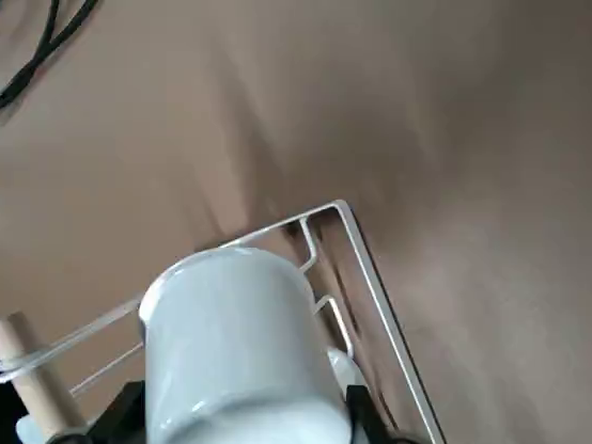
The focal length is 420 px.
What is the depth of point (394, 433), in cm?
10.9
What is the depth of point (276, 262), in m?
0.158
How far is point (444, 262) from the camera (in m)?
0.233
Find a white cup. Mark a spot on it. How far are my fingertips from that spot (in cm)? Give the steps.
Where the fingertips would meet: at (249, 396), depth: about 15.6 cm
White cup: at (240, 383), depth: about 11.5 cm
Ahead = object depth - fingertip depth = 11.5 - 15.6 = -4.1 cm
Right of the fingertips: about 0.0 cm
Down from the fingertips: about -1.7 cm
Distance = sqrt(ahead^2 + right^2 + down^2) = sqrt((-4.1)^2 + 0.0^2 + (-1.7)^2) = 4.4 cm
